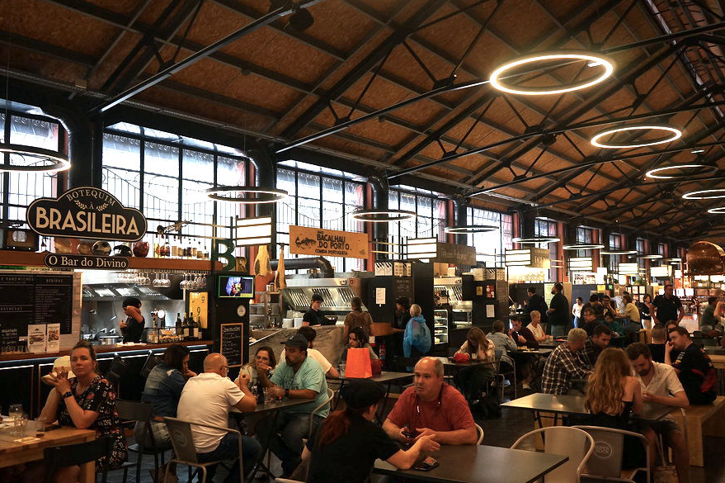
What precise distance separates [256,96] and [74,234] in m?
6.18

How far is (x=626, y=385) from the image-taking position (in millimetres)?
4512

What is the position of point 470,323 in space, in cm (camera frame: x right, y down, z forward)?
(253, 192, 1506)

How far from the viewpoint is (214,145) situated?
1432cm

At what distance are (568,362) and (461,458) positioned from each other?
9.97 ft

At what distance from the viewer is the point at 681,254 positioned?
4159 centimetres

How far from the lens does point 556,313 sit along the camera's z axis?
43.6 feet

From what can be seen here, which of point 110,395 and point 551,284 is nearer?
point 110,395

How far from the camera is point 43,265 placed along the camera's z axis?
23.6 ft

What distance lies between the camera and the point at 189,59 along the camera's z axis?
950 centimetres

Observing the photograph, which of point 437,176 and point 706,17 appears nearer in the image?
point 706,17

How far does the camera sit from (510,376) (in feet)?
34.9

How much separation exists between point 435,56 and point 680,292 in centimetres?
2304

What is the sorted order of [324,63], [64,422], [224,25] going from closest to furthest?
[64,422] → [224,25] → [324,63]

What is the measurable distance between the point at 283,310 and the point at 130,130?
464cm

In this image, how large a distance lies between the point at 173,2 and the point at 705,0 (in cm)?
1083

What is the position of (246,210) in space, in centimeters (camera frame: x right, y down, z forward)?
(-265, -71, 1472)

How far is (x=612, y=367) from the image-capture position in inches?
179

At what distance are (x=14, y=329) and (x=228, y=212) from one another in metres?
7.81

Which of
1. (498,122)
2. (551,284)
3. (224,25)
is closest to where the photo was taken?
(224,25)

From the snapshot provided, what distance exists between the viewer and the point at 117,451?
4.43 metres

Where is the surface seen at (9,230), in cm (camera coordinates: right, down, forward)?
(-403, -12, 737)

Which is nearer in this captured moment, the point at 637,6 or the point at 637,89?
the point at 637,6
